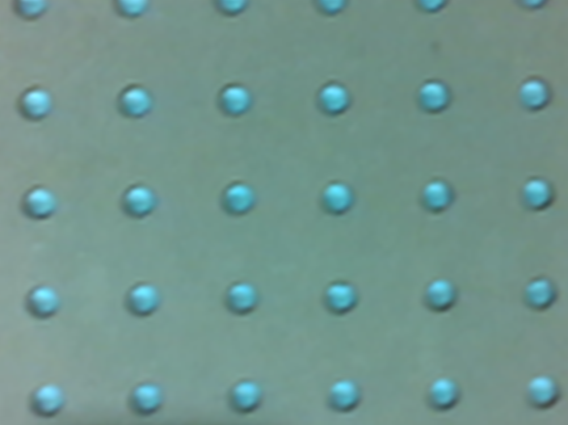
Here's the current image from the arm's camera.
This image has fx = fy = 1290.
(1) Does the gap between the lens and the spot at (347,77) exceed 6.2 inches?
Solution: yes
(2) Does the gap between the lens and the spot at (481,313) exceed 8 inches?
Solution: yes
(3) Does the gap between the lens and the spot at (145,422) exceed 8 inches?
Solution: yes
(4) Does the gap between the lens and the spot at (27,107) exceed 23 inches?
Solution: no
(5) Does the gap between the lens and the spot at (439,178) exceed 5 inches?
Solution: yes
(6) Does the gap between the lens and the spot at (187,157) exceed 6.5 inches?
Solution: yes
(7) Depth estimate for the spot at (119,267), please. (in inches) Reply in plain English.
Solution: In camera coordinates, the spot at (119,267) has a depth of 12.7 inches.
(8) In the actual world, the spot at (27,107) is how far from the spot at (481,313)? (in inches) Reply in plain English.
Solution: The estimated distance from the spot at (481,313) to the spot at (27,107) is 4.9 inches.
